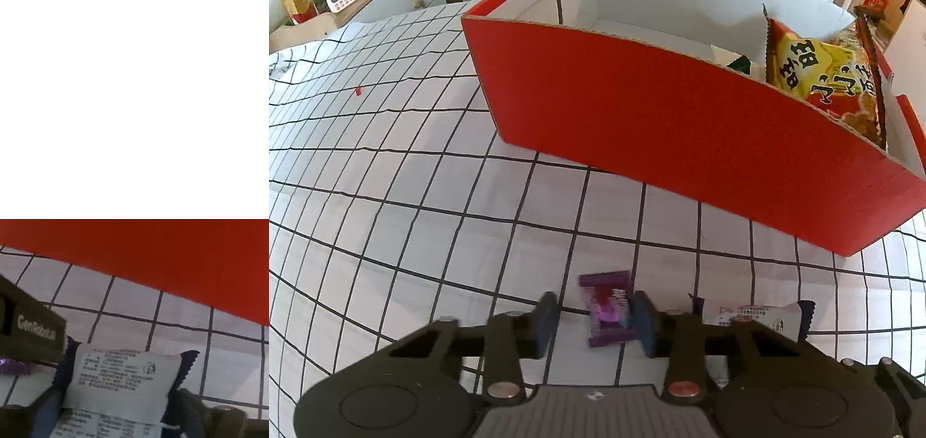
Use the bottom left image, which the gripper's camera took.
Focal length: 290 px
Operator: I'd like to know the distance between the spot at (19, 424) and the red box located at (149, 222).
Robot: Roughly 12.5 centimetres.
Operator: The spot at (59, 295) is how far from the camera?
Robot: Roughly 21.2 centimetres.
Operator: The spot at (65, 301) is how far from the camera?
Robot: Roughly 20.8 centimetres.
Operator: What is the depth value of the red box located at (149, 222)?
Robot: Roughly 15.8 centimetres.
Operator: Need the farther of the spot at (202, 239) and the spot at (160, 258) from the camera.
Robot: The spot at (160, 258).
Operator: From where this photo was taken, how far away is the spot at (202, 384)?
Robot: Roughly 17.1 centimetres.
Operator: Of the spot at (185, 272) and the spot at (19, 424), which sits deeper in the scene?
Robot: The spot at (185, 272).
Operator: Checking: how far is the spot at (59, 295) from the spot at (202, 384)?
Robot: Roughly 11.9 centimetres.
